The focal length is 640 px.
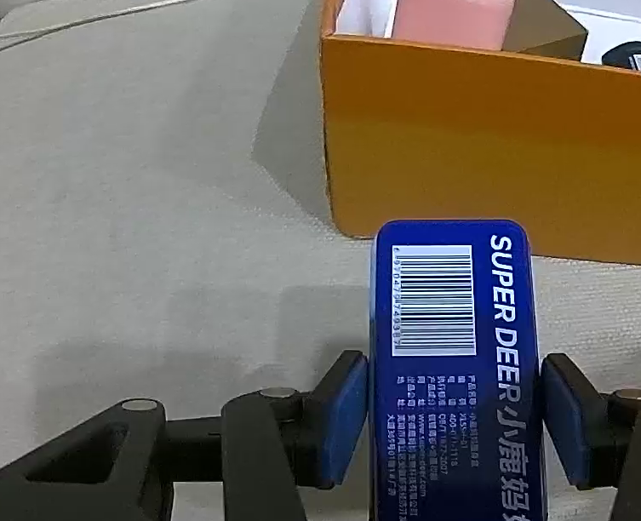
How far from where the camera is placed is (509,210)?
259 mm

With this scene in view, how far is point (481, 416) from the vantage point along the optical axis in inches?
5.04

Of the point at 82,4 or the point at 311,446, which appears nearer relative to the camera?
the point at 311,446

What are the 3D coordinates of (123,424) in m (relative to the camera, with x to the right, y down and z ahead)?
(-0.032, 0.026, 0.095)

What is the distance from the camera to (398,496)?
0.126 meters

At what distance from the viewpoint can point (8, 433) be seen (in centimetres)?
26.0

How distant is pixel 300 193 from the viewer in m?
0.315

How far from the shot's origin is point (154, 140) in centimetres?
35.3

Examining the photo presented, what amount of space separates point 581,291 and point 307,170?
0.148 metres

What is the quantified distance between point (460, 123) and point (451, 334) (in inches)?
4.42

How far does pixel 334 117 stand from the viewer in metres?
0.236

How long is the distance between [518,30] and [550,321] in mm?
152

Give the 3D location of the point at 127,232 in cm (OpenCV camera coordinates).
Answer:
(-9.9, -1.3, 31.5)

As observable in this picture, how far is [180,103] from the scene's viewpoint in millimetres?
371

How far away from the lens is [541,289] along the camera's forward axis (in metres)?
0.269

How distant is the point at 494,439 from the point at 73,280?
0.240 m

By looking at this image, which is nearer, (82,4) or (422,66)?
(422,66)

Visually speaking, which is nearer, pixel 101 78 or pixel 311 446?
pixel 311 446

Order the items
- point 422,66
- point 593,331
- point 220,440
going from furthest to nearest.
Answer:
point 593,331 > point 422,66 > point 220,440

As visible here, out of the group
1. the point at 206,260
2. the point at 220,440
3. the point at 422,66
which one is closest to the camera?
the point at 220,440

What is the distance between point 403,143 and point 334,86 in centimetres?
3.6

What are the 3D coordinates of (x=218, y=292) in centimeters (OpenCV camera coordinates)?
(-4.7, 1.5, 28.8)

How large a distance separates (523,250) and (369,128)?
0.112m
